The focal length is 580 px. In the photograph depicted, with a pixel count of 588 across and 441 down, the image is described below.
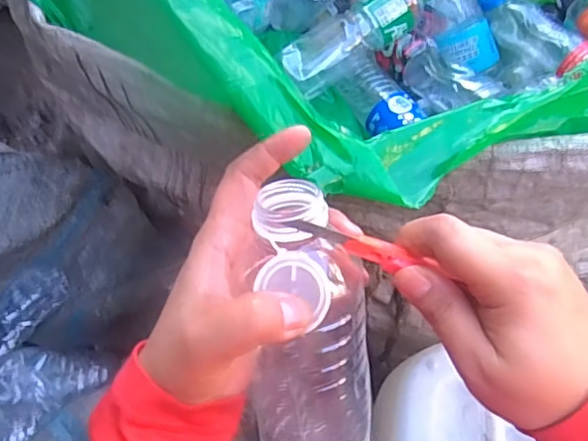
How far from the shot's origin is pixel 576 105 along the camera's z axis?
441mm

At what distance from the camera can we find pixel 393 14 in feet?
2.022

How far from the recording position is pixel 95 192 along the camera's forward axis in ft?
2.610

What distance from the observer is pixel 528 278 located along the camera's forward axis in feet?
0.755

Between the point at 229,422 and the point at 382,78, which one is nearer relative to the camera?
the point at 229,422

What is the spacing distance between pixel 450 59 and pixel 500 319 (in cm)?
50.5

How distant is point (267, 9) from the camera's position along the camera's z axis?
64.0 cm

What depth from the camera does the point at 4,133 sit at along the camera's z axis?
1300 mm

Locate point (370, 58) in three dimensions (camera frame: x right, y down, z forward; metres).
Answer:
(0.092, -0.192, 0.676)

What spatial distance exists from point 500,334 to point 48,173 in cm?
64.3

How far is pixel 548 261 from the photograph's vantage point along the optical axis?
0.779 ft

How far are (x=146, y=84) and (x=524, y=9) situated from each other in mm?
404

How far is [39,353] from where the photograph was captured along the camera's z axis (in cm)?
78.8

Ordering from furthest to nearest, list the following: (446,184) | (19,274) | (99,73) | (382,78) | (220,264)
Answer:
(19,274)
(382,78)
(99,73)
(446,184)
(220,264)

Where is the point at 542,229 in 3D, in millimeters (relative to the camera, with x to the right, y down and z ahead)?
(232, 9, 530)

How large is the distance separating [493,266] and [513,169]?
0.778 feet

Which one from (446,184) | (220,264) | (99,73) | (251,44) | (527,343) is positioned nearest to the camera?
(527,343)

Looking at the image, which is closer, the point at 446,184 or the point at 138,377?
the point at 138,377

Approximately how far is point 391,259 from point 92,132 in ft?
1.936

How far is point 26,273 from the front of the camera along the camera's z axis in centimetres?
80.1

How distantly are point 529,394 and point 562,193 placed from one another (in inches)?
11.23

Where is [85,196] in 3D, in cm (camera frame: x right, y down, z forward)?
(-27.8, -3.3, 78.5)
